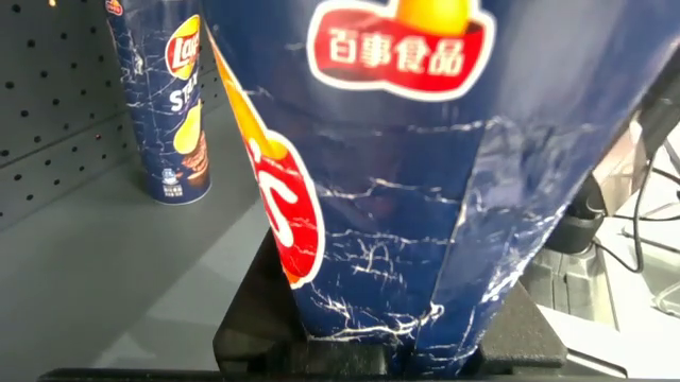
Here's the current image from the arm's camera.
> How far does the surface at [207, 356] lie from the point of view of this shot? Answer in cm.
I'd estimate 26.2 cm.
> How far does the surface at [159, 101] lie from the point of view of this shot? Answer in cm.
I'd estimate 28.8 cm.
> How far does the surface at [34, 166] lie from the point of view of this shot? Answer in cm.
I'd estimate 29.6 cm.
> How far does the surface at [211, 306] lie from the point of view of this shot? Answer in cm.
I'd estimate 29.2 cm.
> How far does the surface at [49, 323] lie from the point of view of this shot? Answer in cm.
I'd estimate 25.1 cm.
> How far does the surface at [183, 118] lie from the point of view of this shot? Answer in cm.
I'd estimate 30.8 cm.
